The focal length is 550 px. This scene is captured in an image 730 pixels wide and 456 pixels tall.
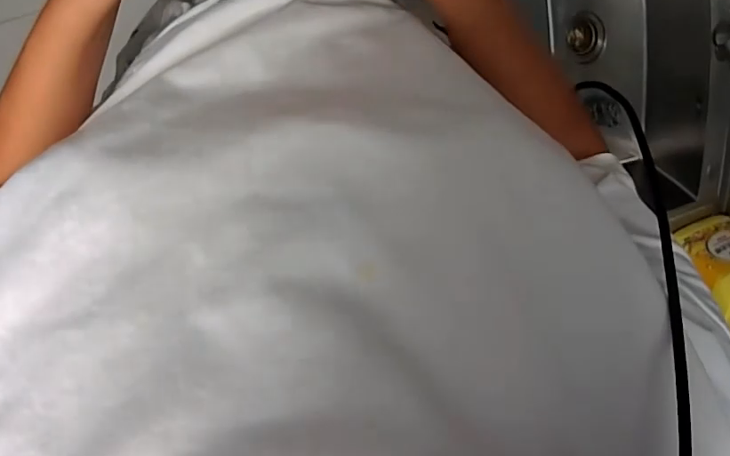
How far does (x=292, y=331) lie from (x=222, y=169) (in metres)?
0.09

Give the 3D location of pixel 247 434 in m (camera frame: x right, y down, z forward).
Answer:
(-0.038, 0.075, 0.183)

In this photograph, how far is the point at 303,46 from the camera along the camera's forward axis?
352mm

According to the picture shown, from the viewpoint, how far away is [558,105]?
40.0 centimetres

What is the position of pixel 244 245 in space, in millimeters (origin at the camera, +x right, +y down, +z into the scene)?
(-52, 8, 235)

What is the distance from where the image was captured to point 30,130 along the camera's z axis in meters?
0.33

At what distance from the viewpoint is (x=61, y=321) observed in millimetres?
202

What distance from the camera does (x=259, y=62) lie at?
0.34 metres

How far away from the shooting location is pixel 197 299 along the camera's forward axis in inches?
8.56

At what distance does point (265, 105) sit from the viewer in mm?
292

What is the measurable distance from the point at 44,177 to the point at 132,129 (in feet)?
0.18

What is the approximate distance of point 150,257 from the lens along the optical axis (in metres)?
0.22

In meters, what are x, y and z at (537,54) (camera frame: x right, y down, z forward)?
(0.137, -0.127, 0.395)

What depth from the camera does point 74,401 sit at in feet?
0.60
